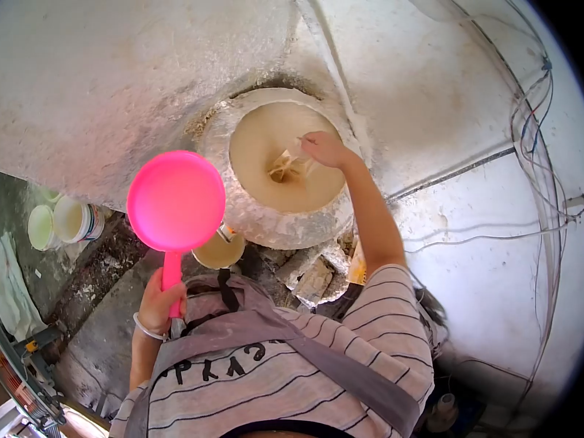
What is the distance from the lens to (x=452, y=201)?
0.583m

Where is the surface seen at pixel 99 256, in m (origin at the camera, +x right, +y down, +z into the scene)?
(-1.275, 0.257, 1.082)

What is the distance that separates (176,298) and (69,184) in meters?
0.333

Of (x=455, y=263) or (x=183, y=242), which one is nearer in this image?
(x=183, y=242)

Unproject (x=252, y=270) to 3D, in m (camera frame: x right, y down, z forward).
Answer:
(-0.240, 0.318, 1.348)

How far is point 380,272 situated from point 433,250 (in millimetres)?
666

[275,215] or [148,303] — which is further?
[275,215]

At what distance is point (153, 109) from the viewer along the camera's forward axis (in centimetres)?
37.9

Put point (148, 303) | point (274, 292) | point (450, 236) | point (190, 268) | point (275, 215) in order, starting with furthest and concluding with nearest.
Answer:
point (274, 292), point (190, 268), point (450, 236), point (275, 215), point (148, 303)

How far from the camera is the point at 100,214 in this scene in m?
0.953

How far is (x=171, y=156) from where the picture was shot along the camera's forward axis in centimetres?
34.8

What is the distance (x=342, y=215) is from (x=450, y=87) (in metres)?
0.467

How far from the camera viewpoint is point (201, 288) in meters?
0.536

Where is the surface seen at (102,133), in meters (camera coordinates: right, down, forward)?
(-0.355, -0.169, 0.291)

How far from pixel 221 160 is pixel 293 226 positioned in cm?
25.5

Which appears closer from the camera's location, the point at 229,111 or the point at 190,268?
the point at 229,111

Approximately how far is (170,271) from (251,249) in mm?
1016

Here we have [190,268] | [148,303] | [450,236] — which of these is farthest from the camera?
[190,268]

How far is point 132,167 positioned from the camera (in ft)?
1.535

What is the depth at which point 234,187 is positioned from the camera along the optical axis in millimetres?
548

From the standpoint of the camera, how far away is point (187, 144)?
0.649 m

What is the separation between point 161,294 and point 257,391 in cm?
21.4

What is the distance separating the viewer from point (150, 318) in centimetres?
26.6
